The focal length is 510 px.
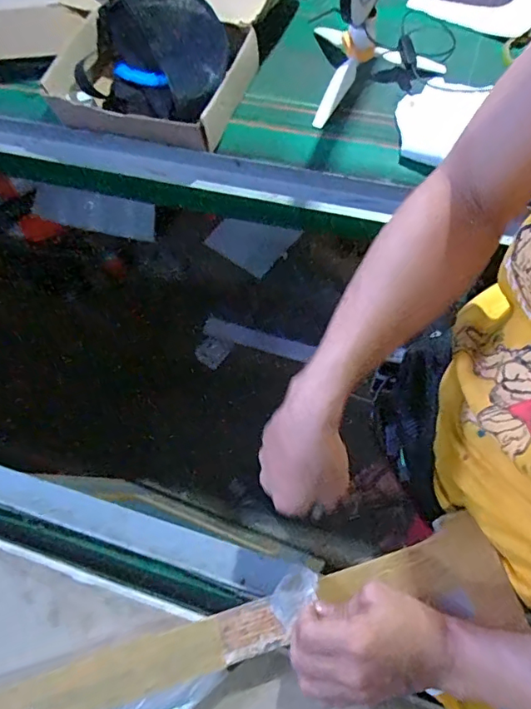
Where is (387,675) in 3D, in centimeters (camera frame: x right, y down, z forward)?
(9.2, 23.5, 37.8)

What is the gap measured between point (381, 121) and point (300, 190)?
0.171m

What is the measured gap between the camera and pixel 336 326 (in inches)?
16.30

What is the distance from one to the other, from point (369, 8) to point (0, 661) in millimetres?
862

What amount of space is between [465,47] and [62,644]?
0.952m

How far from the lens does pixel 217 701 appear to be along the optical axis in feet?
1.469

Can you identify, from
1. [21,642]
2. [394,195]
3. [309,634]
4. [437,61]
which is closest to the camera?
[309,634]

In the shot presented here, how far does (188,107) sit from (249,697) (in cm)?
70.6

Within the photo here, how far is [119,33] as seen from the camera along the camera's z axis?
2.561 feet

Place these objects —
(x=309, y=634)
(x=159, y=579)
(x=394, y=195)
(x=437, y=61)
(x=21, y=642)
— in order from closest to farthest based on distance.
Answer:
(x=309, y=634)
(x=21, y=642)
(x=159, y=579)
(x=394, y=195)
(x=437, y=61)

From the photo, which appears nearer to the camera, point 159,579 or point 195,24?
point 159,579

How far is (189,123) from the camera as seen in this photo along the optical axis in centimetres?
71.4

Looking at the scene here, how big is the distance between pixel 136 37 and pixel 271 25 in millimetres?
274

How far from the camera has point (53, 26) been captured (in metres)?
0.817

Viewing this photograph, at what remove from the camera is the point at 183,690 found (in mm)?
432

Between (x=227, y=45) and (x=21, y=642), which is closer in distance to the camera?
(x=21, y=642)

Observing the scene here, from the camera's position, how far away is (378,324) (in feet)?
1.312

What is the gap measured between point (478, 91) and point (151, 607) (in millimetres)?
790

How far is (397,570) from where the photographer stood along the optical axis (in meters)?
0.448

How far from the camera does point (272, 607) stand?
44.9 centimetres

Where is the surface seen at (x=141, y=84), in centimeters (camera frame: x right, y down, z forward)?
(-17.8, -40.0, 75.9)

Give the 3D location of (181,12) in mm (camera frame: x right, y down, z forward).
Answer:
(-122, -513, 764)
